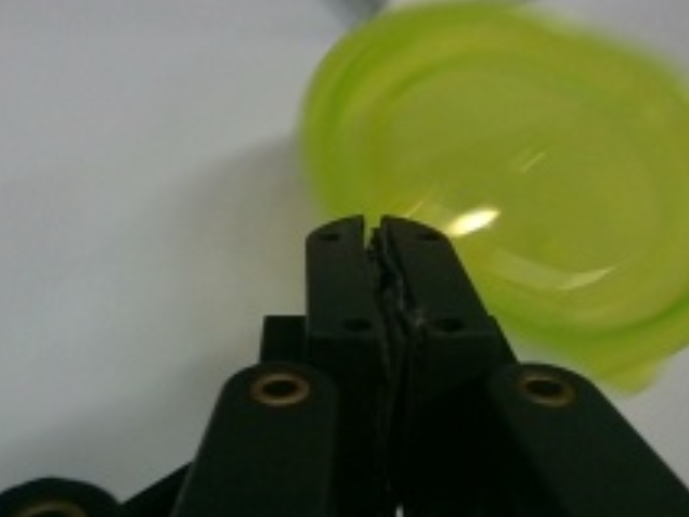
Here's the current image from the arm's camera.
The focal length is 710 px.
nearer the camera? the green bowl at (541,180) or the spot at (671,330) spot at (671,330)
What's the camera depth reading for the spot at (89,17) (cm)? 24.8
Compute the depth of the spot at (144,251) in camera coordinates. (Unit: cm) 19.8
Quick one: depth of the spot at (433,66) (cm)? 17.0
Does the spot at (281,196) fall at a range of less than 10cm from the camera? no
